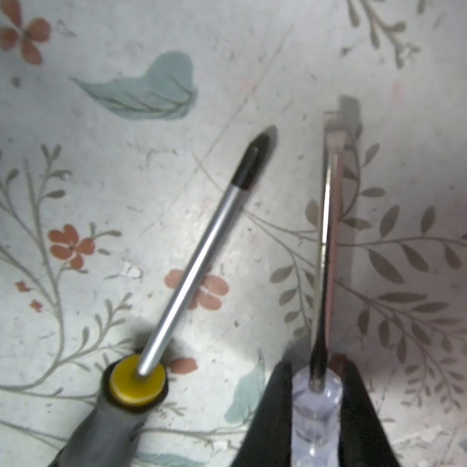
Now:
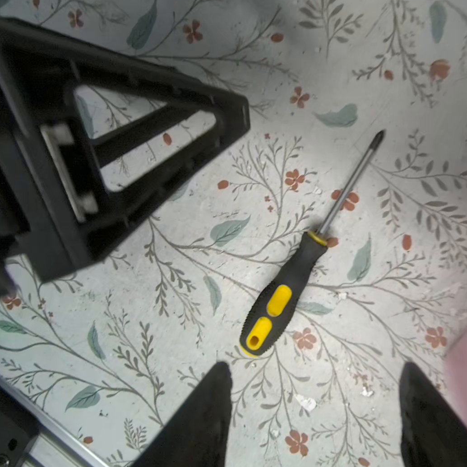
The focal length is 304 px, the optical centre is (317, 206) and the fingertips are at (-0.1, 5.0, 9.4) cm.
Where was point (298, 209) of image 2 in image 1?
[99, 307]
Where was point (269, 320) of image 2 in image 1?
out of view
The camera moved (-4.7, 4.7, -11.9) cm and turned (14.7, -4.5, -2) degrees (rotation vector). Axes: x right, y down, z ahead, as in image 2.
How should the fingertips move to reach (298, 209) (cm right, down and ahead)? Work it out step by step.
Same point in image 1: (99, 307)
Lens distortion: small
With the camera's turn undone = (99, 307) rotated by (-14.7, 4.5, 2) degrees = (105, 387)
Parallax in x = 105 − 298 = -193 px
Pixels from centre = 105 − 317 = -212 px
Depth = (focal length × move right − pixels from centre × move ahead) / parallax = (304 × (-4.7) − (-212) × (-11.9)) / (-193) = (-1428.8 − 2522.8) / (-193) = -3951.6 / (-193) = 20.5 cm
Right of the camera = (x − centre x) × depth / focal length = (298 − 317) × 20.5 / 304 = -1.3 cm
Down from the camera = (y − centre y) × depth / focal length = (209 − 206) × 20.5 / 304 = 0.2 cm
Offset = (right, down, depth) − fingertips = (-1.3, 0.2, 20.5) − (-0.1, 5.0, 9.4) = (-1.2, -4.8, 11.1) cm
Between the fingers? no
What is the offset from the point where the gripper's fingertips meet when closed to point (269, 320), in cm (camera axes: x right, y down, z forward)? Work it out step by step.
Same point in image 1: out of view, so can't triangulate
Depth ≈ 18.7 cm
Right of the camera ≈ -3.0 cm
Down from the camera ≈ 6.6 cm
Offset = (right, down, depth) − fingertips = (-3.0, 6.6, 18.7) − (-0.1, 5.0, 9.4) = (-2.9, 1.6, 9.3) cm
Between the fingers? no
